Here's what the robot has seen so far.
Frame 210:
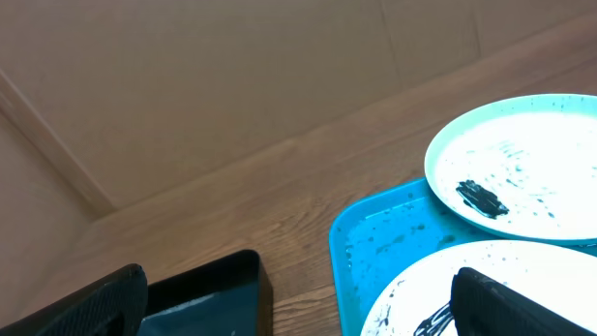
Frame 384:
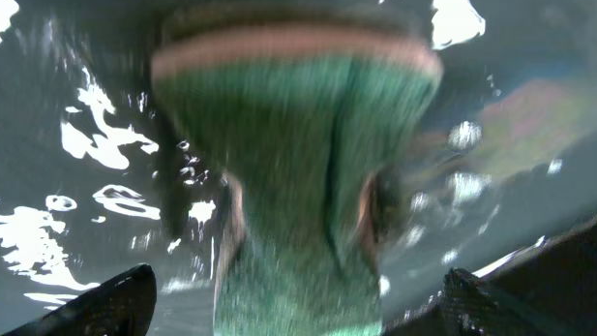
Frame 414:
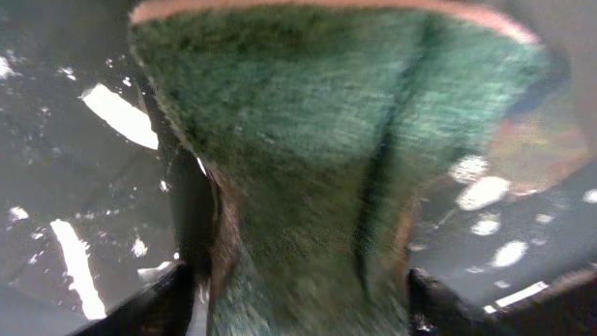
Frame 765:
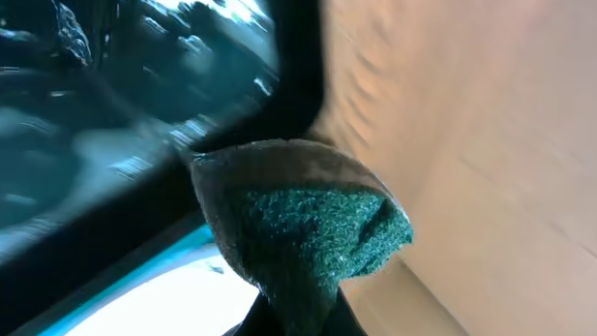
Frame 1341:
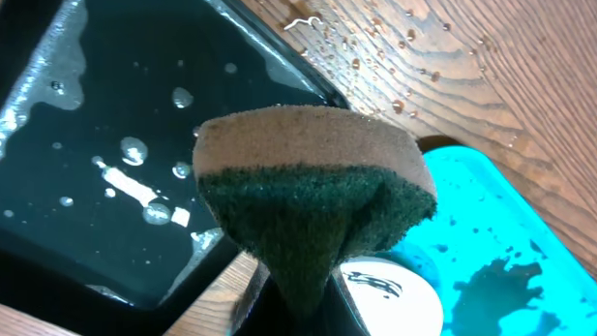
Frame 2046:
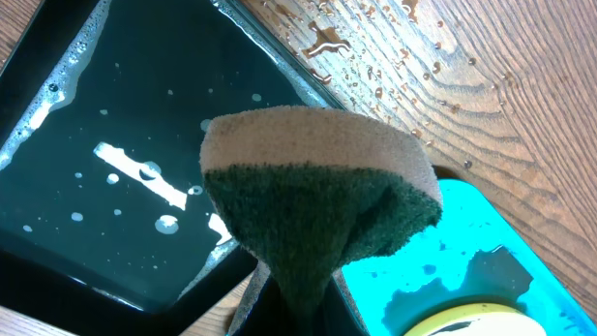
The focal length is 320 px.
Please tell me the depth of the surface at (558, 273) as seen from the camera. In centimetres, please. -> ~33.2 cm
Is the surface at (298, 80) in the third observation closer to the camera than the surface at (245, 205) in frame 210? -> Yes
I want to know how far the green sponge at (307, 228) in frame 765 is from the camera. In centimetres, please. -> ~7.0 cm
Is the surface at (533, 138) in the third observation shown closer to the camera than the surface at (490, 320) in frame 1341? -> Yes
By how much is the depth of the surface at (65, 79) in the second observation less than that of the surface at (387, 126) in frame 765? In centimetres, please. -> 23.6 cm
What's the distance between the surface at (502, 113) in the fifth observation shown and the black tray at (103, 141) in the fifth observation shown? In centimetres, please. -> ~30.6 cm
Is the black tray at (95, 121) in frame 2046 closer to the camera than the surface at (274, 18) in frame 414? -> No
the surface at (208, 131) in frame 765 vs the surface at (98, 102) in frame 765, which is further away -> The surface at (208, 131) in frame 765
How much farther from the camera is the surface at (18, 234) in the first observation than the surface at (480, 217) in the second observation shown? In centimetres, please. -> 45.5 cm
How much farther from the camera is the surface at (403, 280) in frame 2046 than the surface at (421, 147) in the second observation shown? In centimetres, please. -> 21.5 cm
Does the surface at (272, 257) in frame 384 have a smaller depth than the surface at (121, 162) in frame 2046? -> Yes
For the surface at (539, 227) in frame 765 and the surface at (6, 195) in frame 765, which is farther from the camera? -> The surface at (539, 227) in frame 765
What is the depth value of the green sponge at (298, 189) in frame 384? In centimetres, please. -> ~7.9 cm
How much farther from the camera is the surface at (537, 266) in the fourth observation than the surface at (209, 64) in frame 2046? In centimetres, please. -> 38.9 cm
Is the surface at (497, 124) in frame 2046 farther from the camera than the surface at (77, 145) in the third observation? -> Yes
